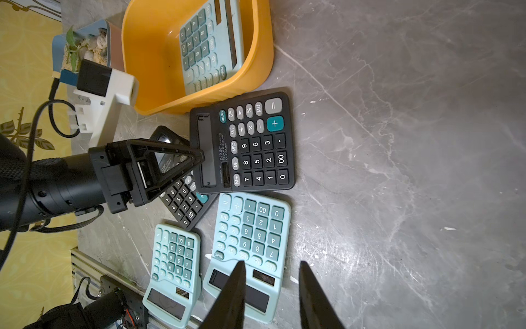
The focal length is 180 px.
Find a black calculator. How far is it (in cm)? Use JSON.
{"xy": [240, 129], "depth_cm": 26.1}
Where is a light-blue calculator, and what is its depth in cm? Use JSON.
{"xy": [253, 221], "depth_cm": 26.7}
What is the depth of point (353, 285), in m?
0.23
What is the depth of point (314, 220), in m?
0.25
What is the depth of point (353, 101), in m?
0.22
